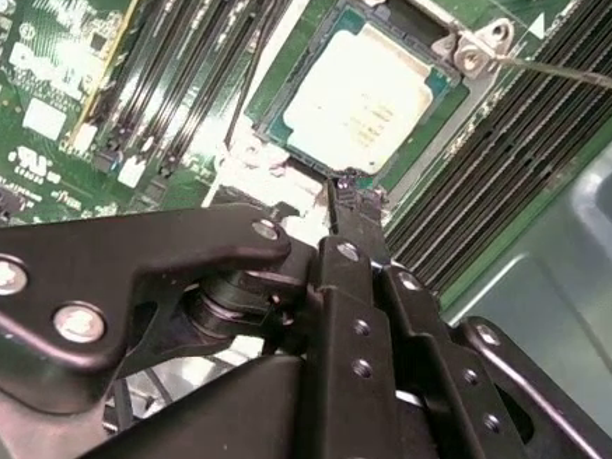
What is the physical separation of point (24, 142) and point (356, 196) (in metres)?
0.134

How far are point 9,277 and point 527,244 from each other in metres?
0.203

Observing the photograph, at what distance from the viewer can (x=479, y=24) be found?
191mm

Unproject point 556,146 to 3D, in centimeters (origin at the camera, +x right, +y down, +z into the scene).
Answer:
(9.5, -3.2, 21.1)

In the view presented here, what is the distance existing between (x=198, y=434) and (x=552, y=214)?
0.193 meters

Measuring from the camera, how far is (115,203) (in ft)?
0.739

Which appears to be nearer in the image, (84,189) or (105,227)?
(105,227)

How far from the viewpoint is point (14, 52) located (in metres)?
0.195

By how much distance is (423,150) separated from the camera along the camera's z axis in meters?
0.213

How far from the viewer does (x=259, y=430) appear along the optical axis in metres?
0.073

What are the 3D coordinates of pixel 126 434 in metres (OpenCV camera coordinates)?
(-0.021, 0.025, 0.066)

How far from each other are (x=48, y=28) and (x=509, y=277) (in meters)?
0.199

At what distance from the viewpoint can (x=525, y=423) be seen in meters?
0.110

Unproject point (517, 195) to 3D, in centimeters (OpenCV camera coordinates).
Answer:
(8.4, -1.4, 22.1)

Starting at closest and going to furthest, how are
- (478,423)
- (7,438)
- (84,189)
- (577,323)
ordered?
1. (7,438)
2. (478,423)
3. (577,323)
4. (84,189)

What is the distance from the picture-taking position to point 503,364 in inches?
4.50

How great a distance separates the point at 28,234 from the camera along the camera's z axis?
80 millimetres

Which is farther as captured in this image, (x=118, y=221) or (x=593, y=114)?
(x=593, y=114)

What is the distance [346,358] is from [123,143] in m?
0.146

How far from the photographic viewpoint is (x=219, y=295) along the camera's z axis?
11.1 cm

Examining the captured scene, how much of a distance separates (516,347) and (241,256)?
6.5 centimetres

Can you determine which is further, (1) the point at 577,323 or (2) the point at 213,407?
(1) the point at 577,323

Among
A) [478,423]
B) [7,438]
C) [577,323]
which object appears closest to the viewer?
[7,438]
